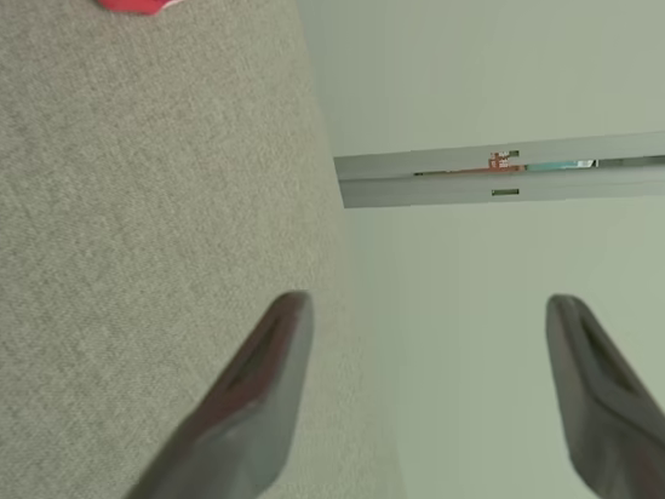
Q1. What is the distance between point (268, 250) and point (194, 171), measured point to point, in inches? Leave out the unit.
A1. 2.7

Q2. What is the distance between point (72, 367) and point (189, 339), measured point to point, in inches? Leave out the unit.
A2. 2.3

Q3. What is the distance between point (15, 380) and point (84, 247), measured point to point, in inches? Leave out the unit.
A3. 1.7

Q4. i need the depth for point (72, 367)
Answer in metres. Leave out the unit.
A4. 0.181

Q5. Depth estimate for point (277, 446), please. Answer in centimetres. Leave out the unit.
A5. 8.6

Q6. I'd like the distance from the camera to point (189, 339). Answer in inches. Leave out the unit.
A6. 9.2

